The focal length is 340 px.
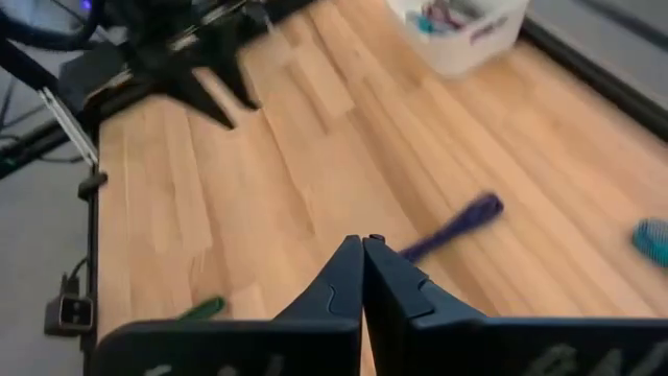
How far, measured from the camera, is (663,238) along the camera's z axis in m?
0.319

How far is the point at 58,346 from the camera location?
1.504 feet

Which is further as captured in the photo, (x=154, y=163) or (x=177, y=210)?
(x=154, y=163)

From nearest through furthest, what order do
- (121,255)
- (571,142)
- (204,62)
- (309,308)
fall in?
(309,308) → (204,62) → (571,142) → (121,255)

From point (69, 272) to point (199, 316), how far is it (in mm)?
267

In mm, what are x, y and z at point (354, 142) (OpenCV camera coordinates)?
(33, -68, 488)

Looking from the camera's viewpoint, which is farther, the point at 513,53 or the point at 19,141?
the point at 19,141

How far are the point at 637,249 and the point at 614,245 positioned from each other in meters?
0.018

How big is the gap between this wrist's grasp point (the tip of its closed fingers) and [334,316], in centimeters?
5.2

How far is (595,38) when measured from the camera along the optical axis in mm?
1416

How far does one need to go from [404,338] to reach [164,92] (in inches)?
10.88

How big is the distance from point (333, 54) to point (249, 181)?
0.885 ft

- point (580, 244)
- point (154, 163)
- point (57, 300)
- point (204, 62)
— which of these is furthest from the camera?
point (154, 163)

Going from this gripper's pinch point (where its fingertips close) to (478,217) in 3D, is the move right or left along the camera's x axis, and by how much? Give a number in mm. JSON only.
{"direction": "right", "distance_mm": 156}

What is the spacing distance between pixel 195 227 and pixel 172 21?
0.320 meters

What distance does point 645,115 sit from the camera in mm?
376

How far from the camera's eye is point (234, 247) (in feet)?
1.519

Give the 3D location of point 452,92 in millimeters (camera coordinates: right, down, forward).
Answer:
(173, -139, 479)

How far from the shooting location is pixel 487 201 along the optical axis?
0.387m

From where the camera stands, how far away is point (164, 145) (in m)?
0.608

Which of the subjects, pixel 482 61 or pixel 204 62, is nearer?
pixel 204 62

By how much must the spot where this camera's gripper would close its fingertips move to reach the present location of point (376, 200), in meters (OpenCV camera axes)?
(0.047, -0.006, 0.326)

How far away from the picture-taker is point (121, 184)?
59.2cm

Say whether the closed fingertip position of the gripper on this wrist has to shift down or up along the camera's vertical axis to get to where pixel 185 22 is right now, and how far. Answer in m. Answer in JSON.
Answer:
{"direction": "up", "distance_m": 0.147}

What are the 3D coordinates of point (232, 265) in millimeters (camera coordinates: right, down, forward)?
(-132, 101, 450)

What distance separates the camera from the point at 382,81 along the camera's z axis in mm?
527

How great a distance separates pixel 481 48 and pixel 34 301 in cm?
76.2
